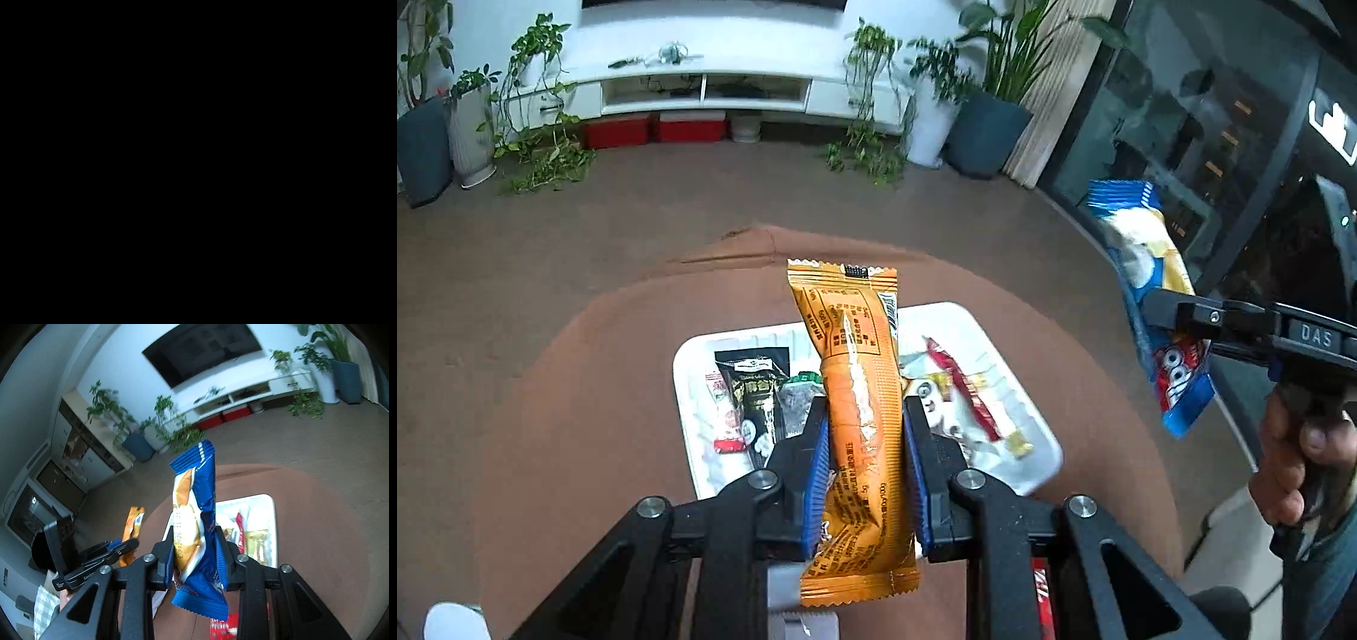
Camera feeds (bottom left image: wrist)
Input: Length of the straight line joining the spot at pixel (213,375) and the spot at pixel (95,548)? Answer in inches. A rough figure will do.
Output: ~78 inches
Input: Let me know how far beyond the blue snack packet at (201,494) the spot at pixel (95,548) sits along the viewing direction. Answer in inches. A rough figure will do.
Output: My estimate is 3 inches.
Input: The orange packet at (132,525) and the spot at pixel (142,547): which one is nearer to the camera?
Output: Closer: the orange packet at (132,525)
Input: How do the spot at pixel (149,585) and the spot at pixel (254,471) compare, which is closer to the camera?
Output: It looks like the spot at pixel (149,585) is nearer.
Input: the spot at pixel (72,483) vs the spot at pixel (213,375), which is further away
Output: The spot at pixel (72,483), I'd say.
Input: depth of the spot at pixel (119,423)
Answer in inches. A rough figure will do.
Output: Its depth is about 76 inches.
